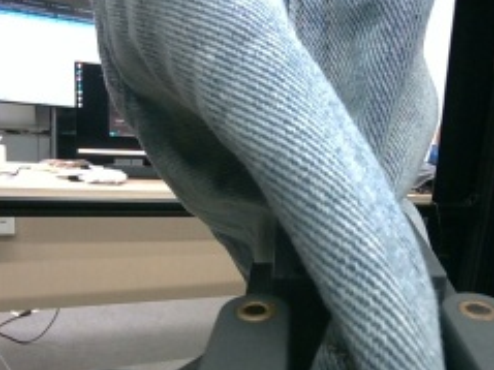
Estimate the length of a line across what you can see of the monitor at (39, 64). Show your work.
True span ~ 92.2 cm
Opposite edges: (36, 104), (44, 1)
Span in the image = sqrt((44 - 36)**2 + (104 - 1)**2) = 103 px
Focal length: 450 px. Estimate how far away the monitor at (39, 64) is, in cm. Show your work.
Distance from the camera = focal length * true span / span in the image = 450 * 92.2 / 103 = 402.8 cm
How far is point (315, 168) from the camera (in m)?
0.069
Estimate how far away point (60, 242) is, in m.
1.490
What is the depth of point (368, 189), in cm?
7.1
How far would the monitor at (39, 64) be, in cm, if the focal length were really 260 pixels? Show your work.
Distance from the camera = focal length * true span / span in the image = 260 * 92.2 / 103 = 232.7 cm
